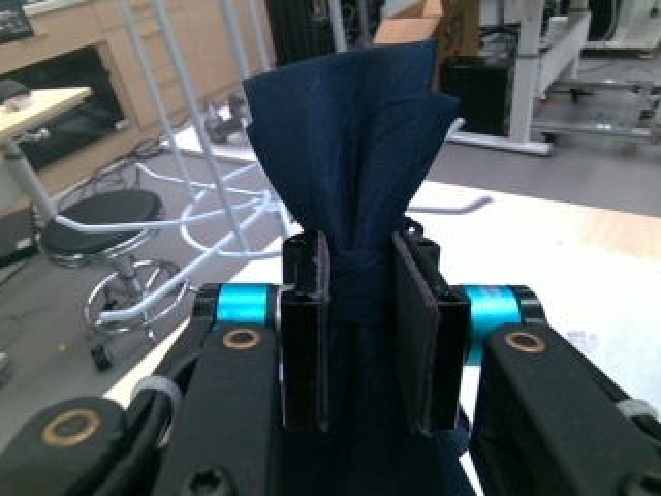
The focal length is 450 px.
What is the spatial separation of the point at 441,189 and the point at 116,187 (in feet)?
6.898

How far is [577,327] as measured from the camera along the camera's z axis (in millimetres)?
397

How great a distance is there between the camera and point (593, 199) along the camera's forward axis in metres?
1.634

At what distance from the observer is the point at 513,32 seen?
3305 mm

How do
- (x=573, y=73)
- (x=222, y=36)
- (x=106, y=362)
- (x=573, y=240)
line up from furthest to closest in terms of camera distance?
1. (x=222, y=36)
2. (x=573, y=73)
3. (x=106, y=362)
4. (x=573, y=240)

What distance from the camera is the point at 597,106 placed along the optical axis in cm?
218.0

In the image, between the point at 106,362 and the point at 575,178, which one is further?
the point at 575,178

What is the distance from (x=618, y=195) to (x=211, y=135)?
1.968 m

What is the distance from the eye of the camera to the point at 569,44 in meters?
2.147

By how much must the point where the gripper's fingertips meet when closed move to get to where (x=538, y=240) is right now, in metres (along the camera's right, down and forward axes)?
(0.221, -0.015, 0.383)

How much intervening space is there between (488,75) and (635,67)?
1257mm

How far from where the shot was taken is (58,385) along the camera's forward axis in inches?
49.33

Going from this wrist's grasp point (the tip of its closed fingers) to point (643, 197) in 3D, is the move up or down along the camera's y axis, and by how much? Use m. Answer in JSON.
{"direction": "up", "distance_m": 0.185}

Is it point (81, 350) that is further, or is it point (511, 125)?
point (511, 125)

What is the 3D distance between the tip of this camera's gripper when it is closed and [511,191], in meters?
1.795

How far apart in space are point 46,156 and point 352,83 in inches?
104.71

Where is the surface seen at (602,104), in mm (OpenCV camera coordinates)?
(1310, -694, 2200)

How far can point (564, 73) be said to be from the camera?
7.718 ft

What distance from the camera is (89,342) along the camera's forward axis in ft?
4.506

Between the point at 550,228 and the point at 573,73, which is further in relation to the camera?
the point at 573,73

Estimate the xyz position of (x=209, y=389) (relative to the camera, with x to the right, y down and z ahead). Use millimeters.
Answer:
(-16, 18, 58)

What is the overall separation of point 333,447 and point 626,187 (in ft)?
6.331

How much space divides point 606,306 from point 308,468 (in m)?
0.409

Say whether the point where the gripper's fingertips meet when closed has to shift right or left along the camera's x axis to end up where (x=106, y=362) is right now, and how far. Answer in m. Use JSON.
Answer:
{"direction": "left", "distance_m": 0.654}

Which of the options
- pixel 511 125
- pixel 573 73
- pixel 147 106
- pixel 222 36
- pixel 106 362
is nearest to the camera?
pixel 106 362

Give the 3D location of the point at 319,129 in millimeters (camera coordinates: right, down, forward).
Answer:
(-2, -25, 95)

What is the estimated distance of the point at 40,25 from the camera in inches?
82.48
